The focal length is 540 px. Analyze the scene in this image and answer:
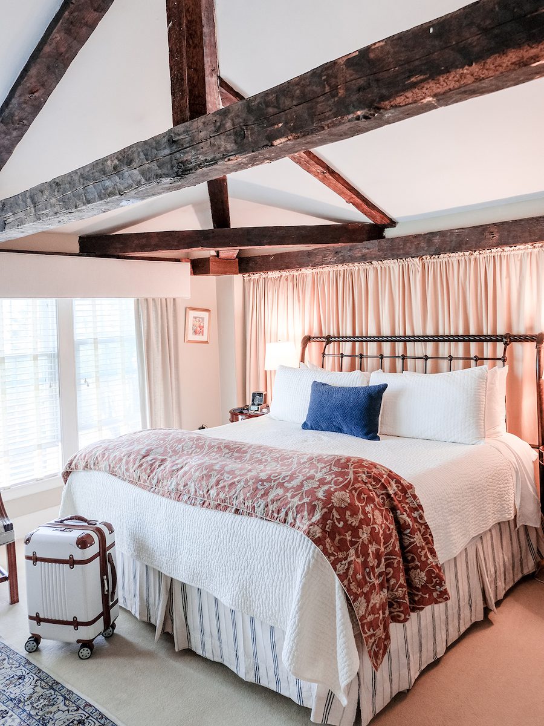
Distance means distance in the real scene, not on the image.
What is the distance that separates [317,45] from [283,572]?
2.22 meters

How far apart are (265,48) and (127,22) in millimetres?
615

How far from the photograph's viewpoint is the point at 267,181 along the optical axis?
368cm

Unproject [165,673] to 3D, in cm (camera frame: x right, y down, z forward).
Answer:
(-48, 139, 244)

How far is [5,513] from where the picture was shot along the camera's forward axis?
316 cm

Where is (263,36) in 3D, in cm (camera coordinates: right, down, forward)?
(-4, -143, 239)

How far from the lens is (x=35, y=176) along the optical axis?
3287 mm

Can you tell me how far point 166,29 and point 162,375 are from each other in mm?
3109

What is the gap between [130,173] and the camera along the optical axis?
215 cm

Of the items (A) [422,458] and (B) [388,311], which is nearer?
(A) [422,458]

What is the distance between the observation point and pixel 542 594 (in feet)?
9.98

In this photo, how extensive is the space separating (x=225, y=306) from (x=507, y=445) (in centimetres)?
311

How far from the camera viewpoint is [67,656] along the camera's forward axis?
2.59m

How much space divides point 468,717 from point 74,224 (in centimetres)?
386

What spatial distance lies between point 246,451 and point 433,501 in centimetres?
92

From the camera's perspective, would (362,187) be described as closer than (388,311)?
Yes

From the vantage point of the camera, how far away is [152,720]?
84.8 inches

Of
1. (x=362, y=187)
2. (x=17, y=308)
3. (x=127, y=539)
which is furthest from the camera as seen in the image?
(x=17, y=308)

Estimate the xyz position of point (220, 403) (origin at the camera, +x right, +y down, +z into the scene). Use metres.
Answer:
(-0.53, 0.42, 5.66)

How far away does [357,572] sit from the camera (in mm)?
1979

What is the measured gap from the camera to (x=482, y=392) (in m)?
3.22

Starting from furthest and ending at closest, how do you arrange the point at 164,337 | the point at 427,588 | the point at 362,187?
the point at 164,337 > the point at 362,187 > the point at 427,588

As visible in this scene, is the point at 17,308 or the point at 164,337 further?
the point at 164,337
